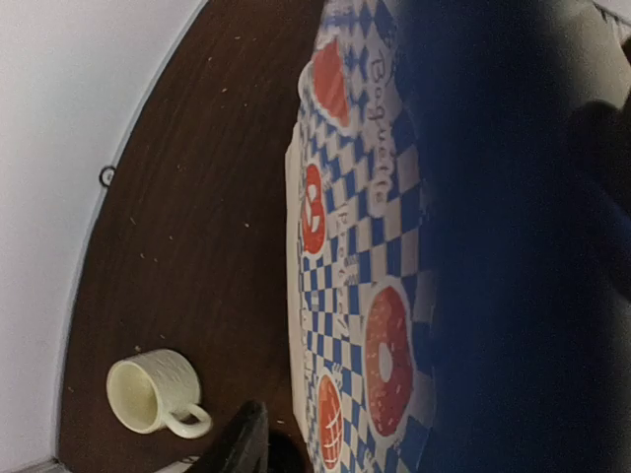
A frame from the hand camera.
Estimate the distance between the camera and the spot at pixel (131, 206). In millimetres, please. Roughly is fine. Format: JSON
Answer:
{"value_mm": 462}
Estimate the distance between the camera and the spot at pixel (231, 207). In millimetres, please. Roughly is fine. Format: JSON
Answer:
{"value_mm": 424}
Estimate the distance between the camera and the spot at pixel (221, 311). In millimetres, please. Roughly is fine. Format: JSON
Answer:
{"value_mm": 405}
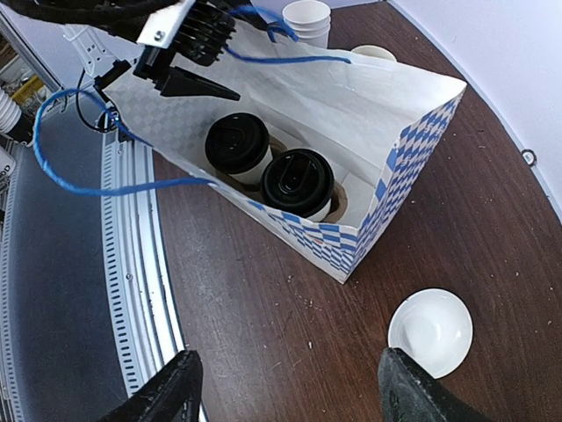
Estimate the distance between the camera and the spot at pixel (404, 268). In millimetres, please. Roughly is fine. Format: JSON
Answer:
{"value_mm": 415}
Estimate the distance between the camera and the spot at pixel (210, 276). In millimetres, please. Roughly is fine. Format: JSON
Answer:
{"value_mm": 443}
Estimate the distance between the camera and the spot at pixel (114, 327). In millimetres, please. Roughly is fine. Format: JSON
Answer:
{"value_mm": 420}
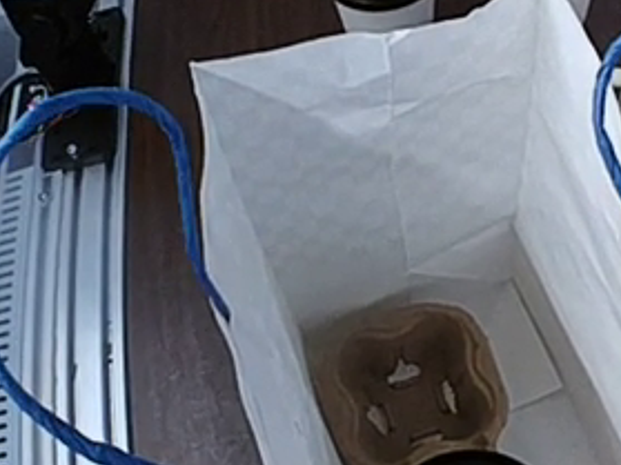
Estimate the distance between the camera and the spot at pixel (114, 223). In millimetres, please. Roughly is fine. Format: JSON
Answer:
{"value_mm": 607}
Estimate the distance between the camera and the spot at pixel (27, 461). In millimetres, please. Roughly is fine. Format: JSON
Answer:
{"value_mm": 510}
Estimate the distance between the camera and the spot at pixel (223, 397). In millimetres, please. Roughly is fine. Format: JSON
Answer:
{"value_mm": 512}
